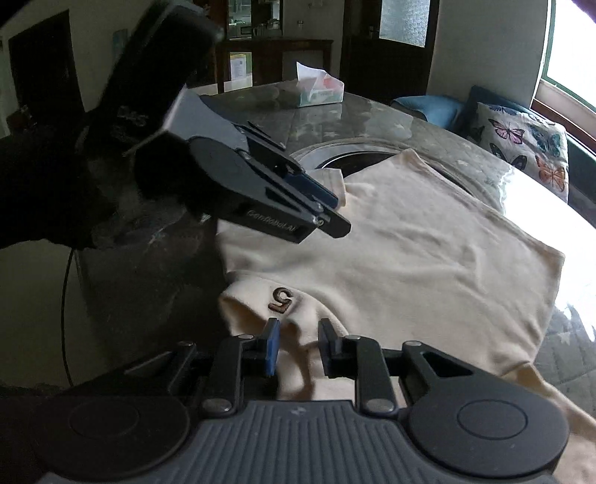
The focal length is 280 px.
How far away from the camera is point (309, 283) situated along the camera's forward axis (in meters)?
0.215

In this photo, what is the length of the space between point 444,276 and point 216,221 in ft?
0.736

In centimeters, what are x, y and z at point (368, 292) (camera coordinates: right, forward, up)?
(5.4, 20.7, -2.6)

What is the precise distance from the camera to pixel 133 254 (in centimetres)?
23.7

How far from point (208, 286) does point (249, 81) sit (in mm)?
4200

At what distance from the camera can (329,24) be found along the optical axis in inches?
72.43

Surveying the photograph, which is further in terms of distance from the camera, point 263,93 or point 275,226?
point 263,93

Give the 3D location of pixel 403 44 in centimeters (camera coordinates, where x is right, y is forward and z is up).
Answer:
(87.6, 165.4, 178.4)

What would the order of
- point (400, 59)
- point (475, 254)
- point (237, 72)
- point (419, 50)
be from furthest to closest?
point (237, 72)
point (400, 59)
point (419, 50)
point (475, 254)

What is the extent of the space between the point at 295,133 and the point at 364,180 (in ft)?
0.579

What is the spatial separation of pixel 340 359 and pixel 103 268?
0.807ft

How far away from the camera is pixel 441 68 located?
4.726 feet

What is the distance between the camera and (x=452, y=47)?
1.281 m

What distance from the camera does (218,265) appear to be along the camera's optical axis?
9.09 inches

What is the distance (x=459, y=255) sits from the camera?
245 mm

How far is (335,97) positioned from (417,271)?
0.508 m

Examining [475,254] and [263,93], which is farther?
[263,93]

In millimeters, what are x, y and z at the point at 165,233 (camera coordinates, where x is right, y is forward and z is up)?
(-134, 257, 26)

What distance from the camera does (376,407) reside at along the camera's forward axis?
0.055 metres

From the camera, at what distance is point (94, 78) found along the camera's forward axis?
2767mm

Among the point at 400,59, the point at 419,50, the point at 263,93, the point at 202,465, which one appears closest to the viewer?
the point at 202,465

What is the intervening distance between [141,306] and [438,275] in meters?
0.255

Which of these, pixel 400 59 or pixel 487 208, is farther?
pixel 400 59
